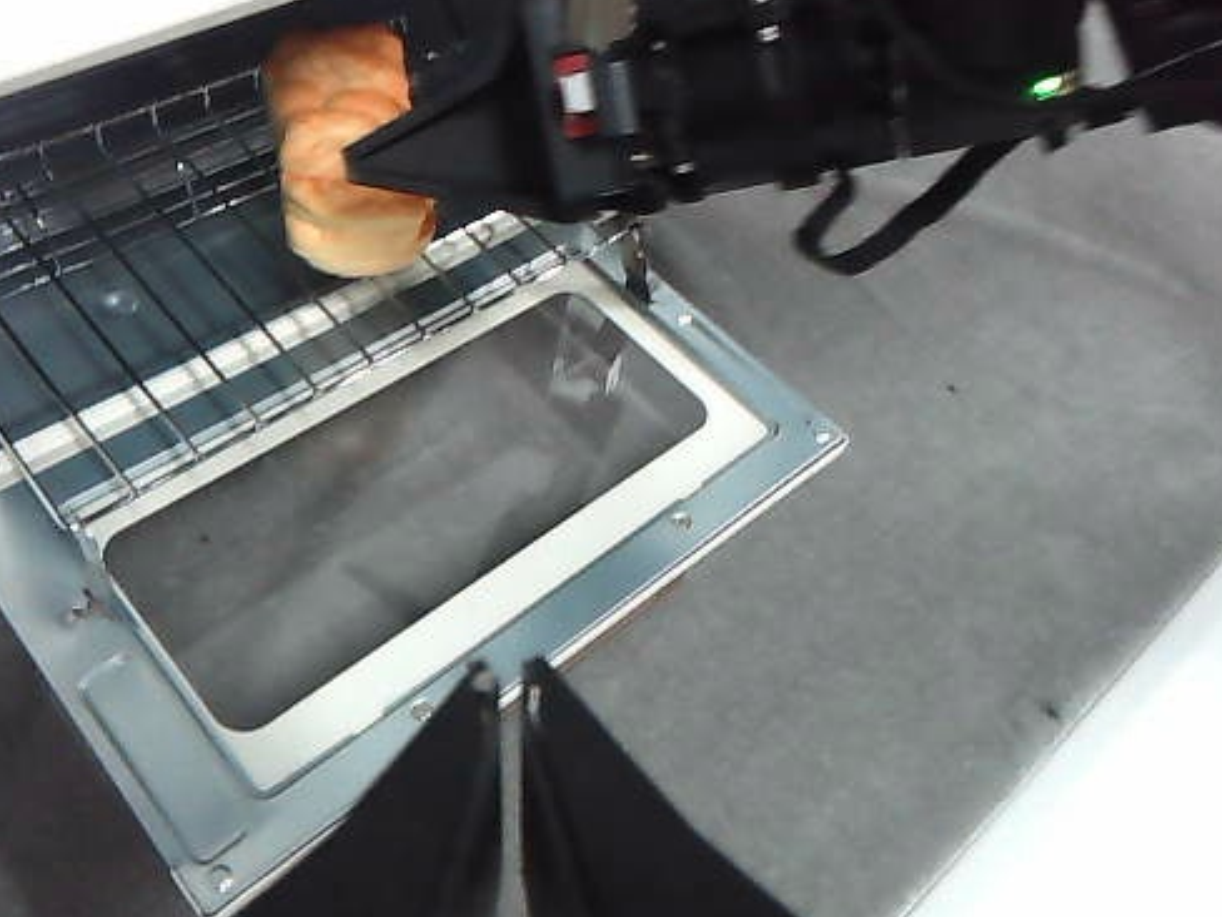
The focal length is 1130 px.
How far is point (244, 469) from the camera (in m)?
0.451
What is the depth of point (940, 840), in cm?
39.8
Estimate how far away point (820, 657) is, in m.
0.436
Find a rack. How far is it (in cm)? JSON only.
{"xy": [123, 314], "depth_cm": 43.7}
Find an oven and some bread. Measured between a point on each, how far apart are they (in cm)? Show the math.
Oven: pixel (256, 494), depth ≈ 44.5 cm
Bread: pixel (334, 83), depth ≈ 40.5 cm
Gap in the image plane ≈ 15.3 cm
Depth gap = 44.5 − 40.5 = 4.0 cm
Straight-line distance = √(gap in the image plane² + depth gap²) = √(15.3² + 4.0²) = 15.8 cm
